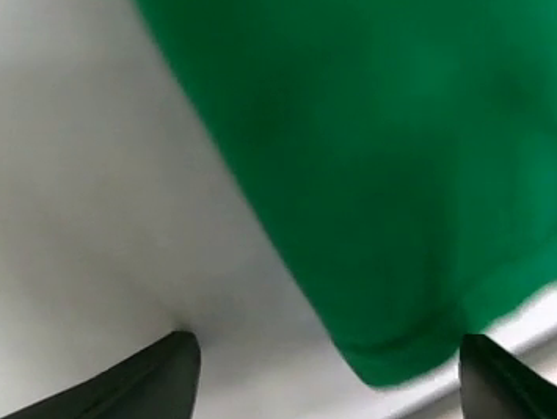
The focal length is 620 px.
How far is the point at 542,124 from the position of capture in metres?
0.125

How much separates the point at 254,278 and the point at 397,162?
4.1 centimetres

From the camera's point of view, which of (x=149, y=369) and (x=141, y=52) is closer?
(x=141, y=52)

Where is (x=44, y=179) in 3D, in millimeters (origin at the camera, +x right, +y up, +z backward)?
(-39, 5, -109)

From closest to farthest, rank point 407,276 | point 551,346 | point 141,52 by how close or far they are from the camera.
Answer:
point 141,52, point 407,276, point 551,346

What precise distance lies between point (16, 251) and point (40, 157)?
0.074 feet

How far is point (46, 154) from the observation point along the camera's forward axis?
106mm

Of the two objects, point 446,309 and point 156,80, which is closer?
point 156,80

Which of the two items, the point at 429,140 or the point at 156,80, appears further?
the point at 429,140

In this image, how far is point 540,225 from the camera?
14.3 centimetres

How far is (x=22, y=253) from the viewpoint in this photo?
118mm

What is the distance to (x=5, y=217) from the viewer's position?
11.2 cm

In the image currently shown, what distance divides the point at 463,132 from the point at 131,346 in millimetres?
88

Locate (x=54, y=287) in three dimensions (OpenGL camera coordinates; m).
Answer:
(-0.044, -0.016, -0.126)

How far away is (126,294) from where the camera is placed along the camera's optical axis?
0.132 metres

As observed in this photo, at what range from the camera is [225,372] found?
161 millimetres

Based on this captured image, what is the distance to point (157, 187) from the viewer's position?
11.5 cm

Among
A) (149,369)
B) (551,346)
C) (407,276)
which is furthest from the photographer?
(551,346)

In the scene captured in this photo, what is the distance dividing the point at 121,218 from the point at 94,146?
0.055ft

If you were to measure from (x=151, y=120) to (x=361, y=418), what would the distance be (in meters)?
0.135

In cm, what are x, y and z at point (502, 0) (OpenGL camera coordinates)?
(3.8, 3.6, -10.6)

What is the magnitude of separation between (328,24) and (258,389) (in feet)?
0.351

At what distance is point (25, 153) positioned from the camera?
0.343 ft
